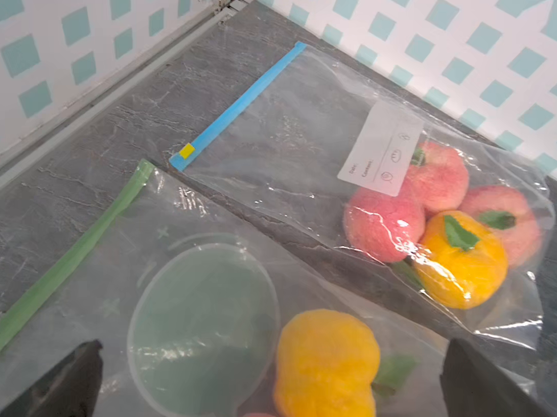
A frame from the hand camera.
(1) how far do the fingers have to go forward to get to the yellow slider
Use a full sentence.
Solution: Measured along the approach axis, the fingertips are short of the yellow slider by 0.235 metres.
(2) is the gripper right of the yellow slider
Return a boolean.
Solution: true
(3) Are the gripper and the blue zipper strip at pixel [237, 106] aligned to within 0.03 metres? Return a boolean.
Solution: false
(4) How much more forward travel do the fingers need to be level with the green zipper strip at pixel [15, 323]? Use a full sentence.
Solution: Along the tool axis, the green zipper strip at pixel [15, 323] sits beyond the tool tip by 0.093 metres.
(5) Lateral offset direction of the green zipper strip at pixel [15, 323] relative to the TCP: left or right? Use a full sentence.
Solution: With respect to the fingers, the green zipper strip at pixel [15, 323] is located on the left.
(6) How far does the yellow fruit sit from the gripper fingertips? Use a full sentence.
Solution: The straight-line distance between the gripper tips and the yellow fruit is 0.134 metres.
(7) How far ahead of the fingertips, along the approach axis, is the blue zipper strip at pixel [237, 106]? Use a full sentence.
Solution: The forward distance from the fingertips along the tool axis to the blue zipper strip at pixel [237, 106] is 0.298 metres.
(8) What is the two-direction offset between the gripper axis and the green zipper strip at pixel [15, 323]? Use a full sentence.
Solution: To center the green zipper strip at pixel [15, 323] on the tool axis, the gripper moves 0.165 metres to the left and 0.095 metres down.
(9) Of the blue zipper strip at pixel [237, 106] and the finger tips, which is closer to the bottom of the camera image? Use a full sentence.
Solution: The finger tips are closer to the bottom edge than the blue zipper strip at pixel [237, 106].
